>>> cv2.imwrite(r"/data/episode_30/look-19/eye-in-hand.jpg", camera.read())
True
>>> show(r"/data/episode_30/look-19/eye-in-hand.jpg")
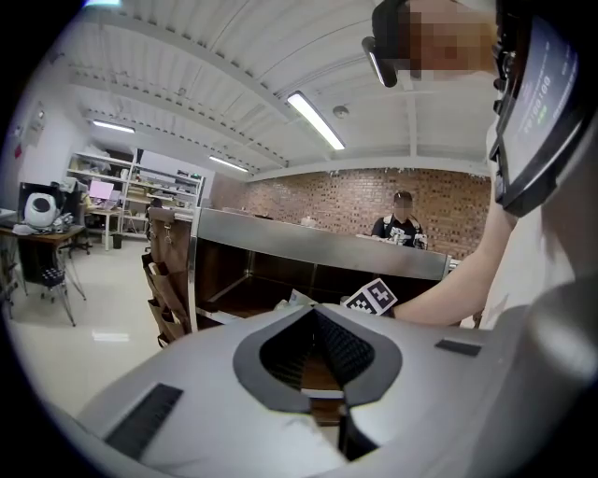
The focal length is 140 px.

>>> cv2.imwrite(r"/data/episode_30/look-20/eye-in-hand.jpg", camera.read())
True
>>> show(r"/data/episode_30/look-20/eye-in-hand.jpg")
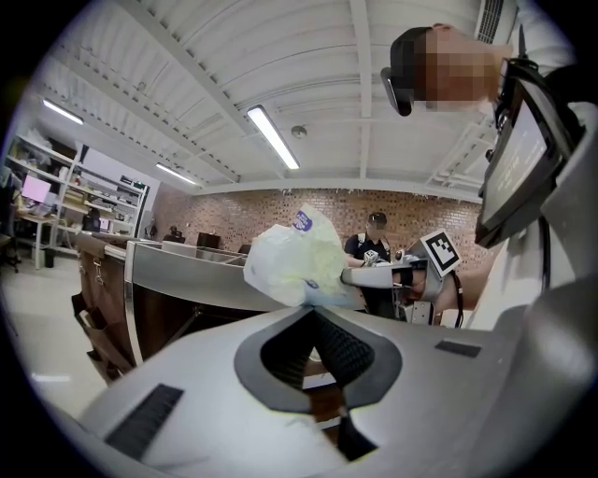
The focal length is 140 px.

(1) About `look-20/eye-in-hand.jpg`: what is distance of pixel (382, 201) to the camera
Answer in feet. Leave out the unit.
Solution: 7.3
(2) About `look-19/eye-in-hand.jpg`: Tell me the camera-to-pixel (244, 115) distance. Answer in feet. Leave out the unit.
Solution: 6.0
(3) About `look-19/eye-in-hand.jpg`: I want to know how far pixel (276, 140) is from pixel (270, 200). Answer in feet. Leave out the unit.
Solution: 4.7
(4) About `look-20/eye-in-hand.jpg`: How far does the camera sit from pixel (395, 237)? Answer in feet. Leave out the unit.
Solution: 6.7
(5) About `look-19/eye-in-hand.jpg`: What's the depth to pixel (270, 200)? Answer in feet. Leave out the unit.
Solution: 11.5
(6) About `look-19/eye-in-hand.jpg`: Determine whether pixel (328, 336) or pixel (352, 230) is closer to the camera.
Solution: pixel (328, 336)
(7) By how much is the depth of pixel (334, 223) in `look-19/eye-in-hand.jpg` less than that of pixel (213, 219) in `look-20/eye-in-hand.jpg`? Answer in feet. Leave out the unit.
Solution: 1.7
